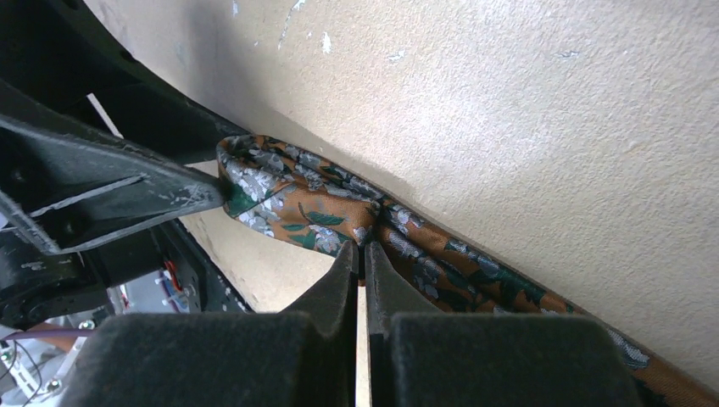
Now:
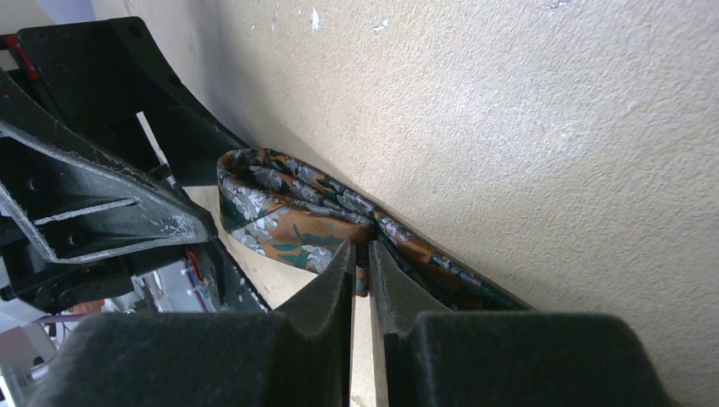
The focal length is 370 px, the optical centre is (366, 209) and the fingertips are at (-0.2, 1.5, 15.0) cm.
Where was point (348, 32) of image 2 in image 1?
[361, 58]
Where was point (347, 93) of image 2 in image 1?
[357, 114]
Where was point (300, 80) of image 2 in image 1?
[307, 98]
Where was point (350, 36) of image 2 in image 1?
[364, 62]
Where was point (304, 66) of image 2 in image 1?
[312, 86]
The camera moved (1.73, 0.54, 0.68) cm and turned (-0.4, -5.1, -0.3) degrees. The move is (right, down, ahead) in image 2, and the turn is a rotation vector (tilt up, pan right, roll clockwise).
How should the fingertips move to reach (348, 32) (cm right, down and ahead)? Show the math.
Same point in image 1: (361, 58)
Lens distortion: small
With the camera's turn undone = (361, 58) rotated by (0.4, 5.1, 0.3) degrees = (395, 55)
Parallax in x = 395 − 348 = 47 px
Pixels from centre = 395 − 366 = 29 px
Depth = (focal length × move right − pixels from centre × move ahead) ÷ parallax = (370 × 1.73 − 29 × 0.68) ÷ 47 = (640.1 − 19.72) ÷ 47 = 620.38 ÷ 47 = 13.2 cm
Right of the camera = (x − centre x) × depth ÷ focal length = (348 − 366) × 13.2 ÷ 370 = -0.6 cm
Down from the camera = (y − centre y) × depth ÷ focal length = (32 − 209) × 13.2 ÷ 370 = -6.3 cm
Offset = (right, down, depth) − fingertips = (-0.6, -6.3, 13.2) − (-0.2, 1.5, 15.0) = (-0.4, -7.8, -1.8) cm
Is that point where the fingertips would close? no
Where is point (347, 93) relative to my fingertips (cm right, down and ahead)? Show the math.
Same point in image 1: (357, 114)
Lens distortion: small
With the camera's turn undone = (357, 114) rotated by (0.4, 5.1, 0.3) degrees = (390, 111)
Parallax in x = 390 − 347 = 43 px
Pixels from centre = 390 − 366 = 24 px
Depth = (focal length × move right − pixels from centre × move ahead) ÷ parallax = (370 × 1.73 − 24 × 0.68) ÷ 43 = (640.1 − 16.32) ÷ 43 = 623.78 ÷ 43 = 14.5 cm
Right of the camera = (x − centre x) × depth ÷ focal length = (347 − 366) × 14.5 ÷ 370 = -0.7 cm
Down from the camera = (y − centre y) × depth ÷ focal length = (93 − 209) × 14.5 ÷ 370 = -4.5 cm
Offset = (right, down, depth) − fingertips = (-0.7, -4.5, 14.5) − (-0.2, 1.5, 15.0) = (-0.5, -6.0, -0.5) cm
Is that point where the fingertips would close? no
